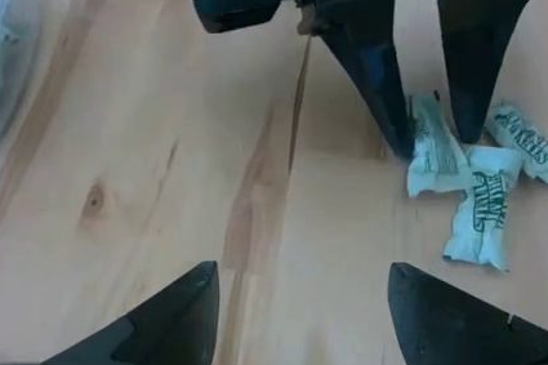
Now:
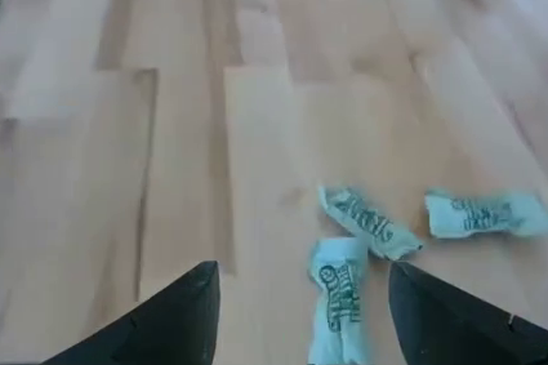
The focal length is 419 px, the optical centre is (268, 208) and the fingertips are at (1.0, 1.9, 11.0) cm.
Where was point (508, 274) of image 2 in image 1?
out of view
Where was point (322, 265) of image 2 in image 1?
[474, 170]
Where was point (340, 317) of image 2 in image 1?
[486, 220]
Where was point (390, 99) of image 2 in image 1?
out of view
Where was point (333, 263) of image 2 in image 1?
[485, 171]
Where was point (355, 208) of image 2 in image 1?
[515, 124]
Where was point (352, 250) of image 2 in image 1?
[508, 162]
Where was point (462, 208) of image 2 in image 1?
out of view
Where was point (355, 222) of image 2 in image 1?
[512, 137]
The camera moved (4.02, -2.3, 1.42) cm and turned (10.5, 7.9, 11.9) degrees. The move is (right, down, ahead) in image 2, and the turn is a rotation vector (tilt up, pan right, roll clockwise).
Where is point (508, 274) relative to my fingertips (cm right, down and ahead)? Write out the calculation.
In image 1: out of view, so can't triangulate
Depth by eye ≈ 19.5 cm
Right of the camera = (x - centre x) × depth / focal length = (508 - 268) × 19.5 / 419 = 11.2 cm
Down from the camera = (y - centre y) × depth / focal length = (274 - 208) × 19.5 / 419 = 3.1 cm
Offset = (right, down, depth) - fingertips = (11.2, 3.1, 19.5) - (1.0, 1.9, 11.0) = (10.2, 1.2, 8.5) cm
Between the fingers? no
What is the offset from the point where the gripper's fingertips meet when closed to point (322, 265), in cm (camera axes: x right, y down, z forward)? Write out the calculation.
In image 1: (474, 170)
Lens distortion: small
Corrected for the turn = (474, 170) rotated by (-10.5, -7.9, -11.9) degrees = (402, 213)
Parallax in x = 402 - 322 = 80 px
Pixels from centre = 402 - 268 = 134 px
Depth = (focal length × move right - pixels from centre × move ahead) / parallax = (419 × 4.02 - 134 × 1.42) / 80 = (1684.38 - 190.28) / 80 = 1494.1 / 80 = 18.7 cm
Right of the camera = (x - centre x) × depth / focal length = (322 - 268) × 18.7 / 419 = 2.4 cm
Down from the camera = (y - centre y) × depth / focal length = (265 - 208) × 18.7 / 419 = 2.5 cm
Offset = (right, down, depth) - fingertips = (2.4, 2.5, 18.7) - (1.0, 1.9, 11.0) = (1.4, 0.6, 7.7) cm
Between the fingers? no
